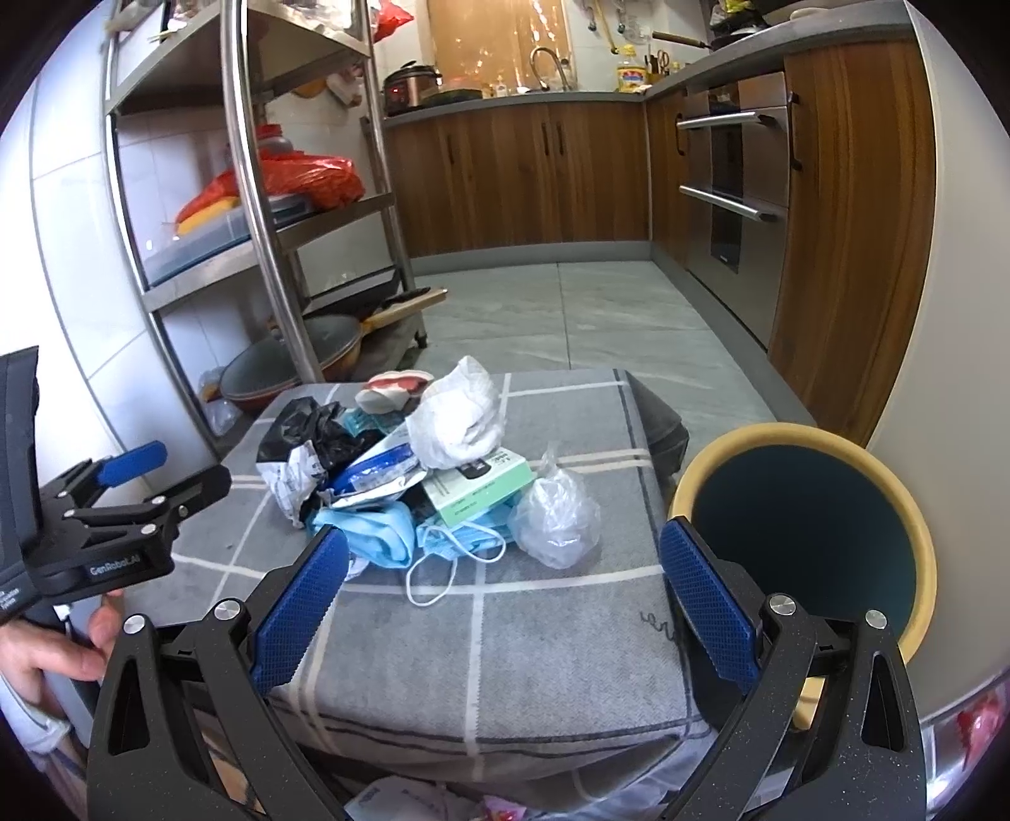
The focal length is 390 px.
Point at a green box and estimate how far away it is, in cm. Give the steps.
Position in the image: (471, 489)
Opposite edges: (433, 504), (522, 457)
Size in the image = √((522 - 433)² + (504 - 457)²) = 101 px
Real size ≈ 6.9 cm
Depth = focal length × real size / size in the image = 390 × 6.9 / 101 = 26.6 cm
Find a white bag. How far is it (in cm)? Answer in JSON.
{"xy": [457, 425], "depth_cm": 28.1}
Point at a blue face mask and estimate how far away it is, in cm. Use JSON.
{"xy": [481, 534], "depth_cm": 27.3}
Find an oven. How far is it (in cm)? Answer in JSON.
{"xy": [734, 129], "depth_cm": 58.7}
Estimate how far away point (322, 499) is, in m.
0.28
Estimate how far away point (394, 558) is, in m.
0.25
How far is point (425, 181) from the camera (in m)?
1.45
